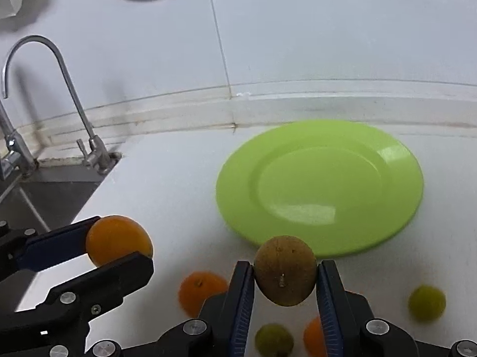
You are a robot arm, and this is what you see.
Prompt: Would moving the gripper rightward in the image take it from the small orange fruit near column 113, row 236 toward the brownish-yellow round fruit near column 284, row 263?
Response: Yes

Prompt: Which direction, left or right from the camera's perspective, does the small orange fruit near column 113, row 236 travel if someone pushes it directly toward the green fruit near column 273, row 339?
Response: Right

